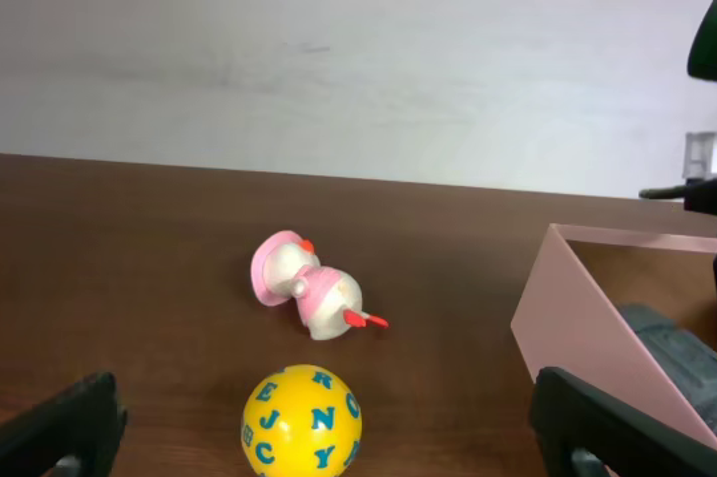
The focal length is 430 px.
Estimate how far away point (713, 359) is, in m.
0.26
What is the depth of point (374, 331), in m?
0.36
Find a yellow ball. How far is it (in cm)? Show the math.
Location: (301, 419)
Opposite edges: (242, 421), (361, 421)
Span in pixels = 361 − 242 = 119 px
Actual span ≈ 6.5 cm
Distance from the camera = focal length × actual span / span in pixels = 430 × 6.5 / 119 = 23.5 cm
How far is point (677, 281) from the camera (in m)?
0.34
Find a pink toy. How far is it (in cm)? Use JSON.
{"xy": [290, 274], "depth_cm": 35.0}
